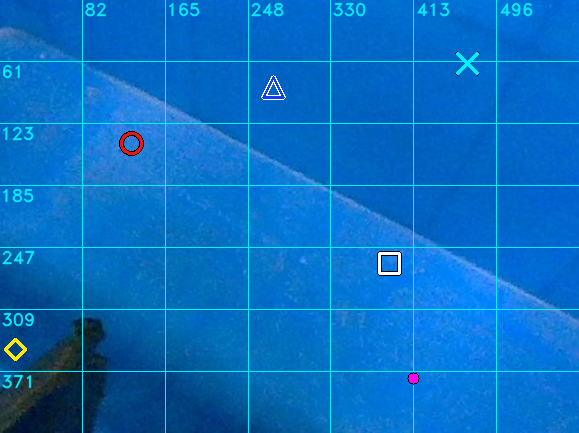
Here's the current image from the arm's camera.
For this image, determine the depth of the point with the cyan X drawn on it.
0.236 m
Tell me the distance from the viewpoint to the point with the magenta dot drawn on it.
0.291 m
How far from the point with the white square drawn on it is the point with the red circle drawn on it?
0.146 m
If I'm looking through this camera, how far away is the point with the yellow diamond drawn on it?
0.278 m
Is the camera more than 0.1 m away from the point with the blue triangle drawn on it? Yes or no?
yes
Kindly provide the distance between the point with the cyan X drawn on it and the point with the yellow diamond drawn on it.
0.218 m
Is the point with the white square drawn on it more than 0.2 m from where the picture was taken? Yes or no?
yes
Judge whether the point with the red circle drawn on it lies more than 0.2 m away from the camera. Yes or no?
yes
